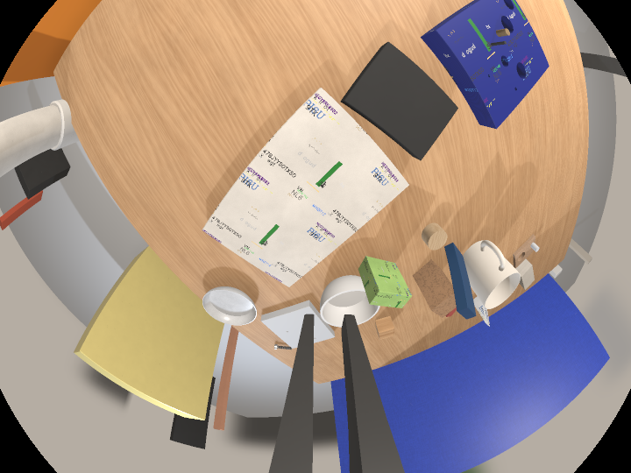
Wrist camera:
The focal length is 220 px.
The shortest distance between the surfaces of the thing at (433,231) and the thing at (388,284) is 0.060 m.
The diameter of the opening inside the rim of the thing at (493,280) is 0.086 m.
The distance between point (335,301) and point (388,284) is 0.126 m.
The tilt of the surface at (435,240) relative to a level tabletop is 1 deg.
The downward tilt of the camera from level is 57 deg.
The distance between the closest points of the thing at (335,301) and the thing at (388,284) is 0.005 m.
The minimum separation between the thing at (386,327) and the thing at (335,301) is 0.070 m.
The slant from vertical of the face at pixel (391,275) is 0 deg.
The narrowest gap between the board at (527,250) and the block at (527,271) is 0.008 m.
